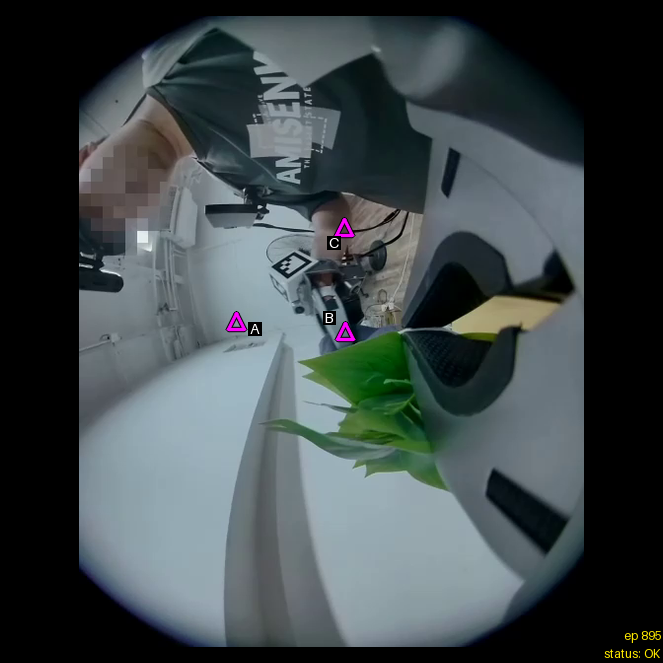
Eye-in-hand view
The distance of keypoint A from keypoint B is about two hundred eighty-eight centimetres.
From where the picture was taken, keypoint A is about two hundred forty-four centimetres away.
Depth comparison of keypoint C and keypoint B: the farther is keypoint C.
